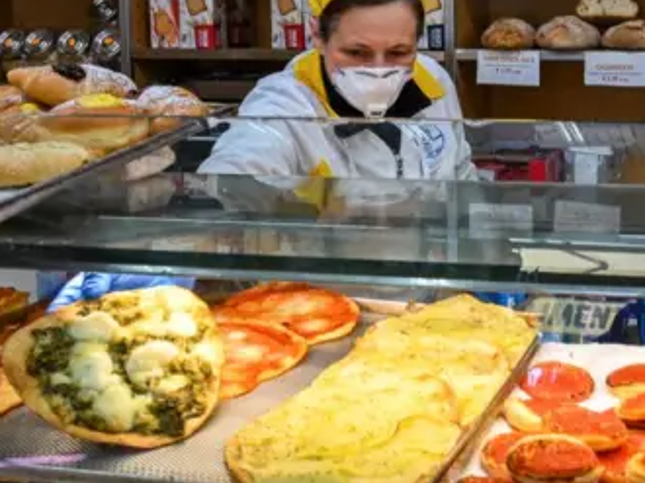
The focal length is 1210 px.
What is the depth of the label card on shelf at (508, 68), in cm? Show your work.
Endpoints: (476, 68), (540, 68)
True span ≈ 20.5 cm
Apparent span = 540 − 476 = 64 px
Depth = focal length × true span / apparent span = 1210 × 20.5 / 64 = 387.6 cm
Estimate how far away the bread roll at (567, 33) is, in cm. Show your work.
Endpoints: (535, 33), (600, 33)
True span ≈ 20.2 cm
Apparent span = 600 − 535 = 65 px
Depth = focal length × true span / apparent span = 1210 × 20.2 / 65 = 376.0 cm
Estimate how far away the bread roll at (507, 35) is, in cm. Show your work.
Endpoints: (481, 34), (535, 34)
True span ≈ 17.4 cm
Apparent span = 535 − 481 = 54 px
Depth = focal length × true span / apparent span = 1210 × 17.4 / 54 = 389.9 cm
